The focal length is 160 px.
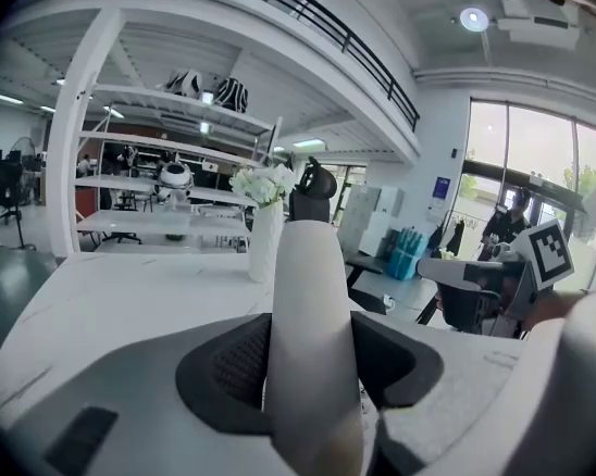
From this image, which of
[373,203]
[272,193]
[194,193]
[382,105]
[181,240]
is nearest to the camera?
[272,193]

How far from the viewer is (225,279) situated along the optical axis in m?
0.359

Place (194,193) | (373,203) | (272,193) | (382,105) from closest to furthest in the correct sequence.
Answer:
(272,193) → (194,193) → (382,105) → (373,203)

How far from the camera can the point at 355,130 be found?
8.149 ft

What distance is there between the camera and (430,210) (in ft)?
7.913

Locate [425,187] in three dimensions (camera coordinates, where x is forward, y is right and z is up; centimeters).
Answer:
(245.0, 236.3, 92.6)

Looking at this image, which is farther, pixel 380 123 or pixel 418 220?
pixel 418 220

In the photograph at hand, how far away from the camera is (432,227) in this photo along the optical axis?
2.388 m

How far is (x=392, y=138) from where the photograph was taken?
2.059 metres

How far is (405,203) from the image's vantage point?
9.091ft

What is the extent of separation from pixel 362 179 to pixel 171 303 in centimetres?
393.9

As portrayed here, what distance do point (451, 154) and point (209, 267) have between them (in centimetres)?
367.7

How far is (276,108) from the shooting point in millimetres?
2414

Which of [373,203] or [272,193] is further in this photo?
[373,203]

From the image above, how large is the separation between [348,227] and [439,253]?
1924mm

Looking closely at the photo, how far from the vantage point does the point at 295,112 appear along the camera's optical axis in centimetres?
245.2

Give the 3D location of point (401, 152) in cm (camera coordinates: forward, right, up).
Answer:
(235.8, 182.6, 151.2)

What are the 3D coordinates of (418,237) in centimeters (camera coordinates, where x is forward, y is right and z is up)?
(202.7, 173.4, -1.0)

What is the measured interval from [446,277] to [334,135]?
3.524 m

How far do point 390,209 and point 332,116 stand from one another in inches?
78.29

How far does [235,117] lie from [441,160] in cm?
332.2

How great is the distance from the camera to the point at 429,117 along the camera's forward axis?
214.9 centimetres

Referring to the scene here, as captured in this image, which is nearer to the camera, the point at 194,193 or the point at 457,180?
the point at 194,193
